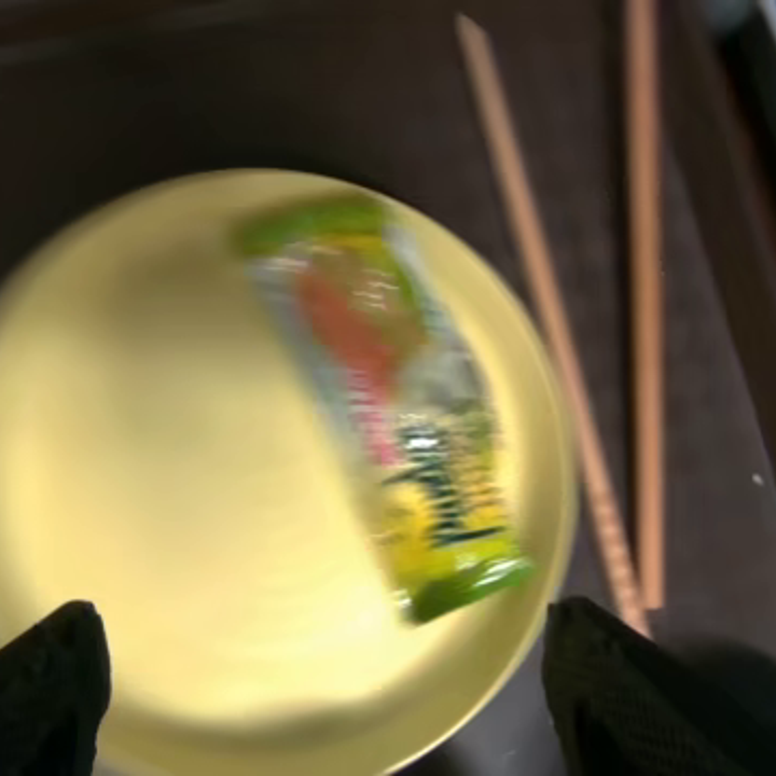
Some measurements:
**How far ahead of the fingertips, along the approach axis, is the pale yellow plate at (x=136, y=492)?**
10.9cm

**Sideways adjustment for the pale yellow plate at (x=136, y=492)?**
left: 5.5cm

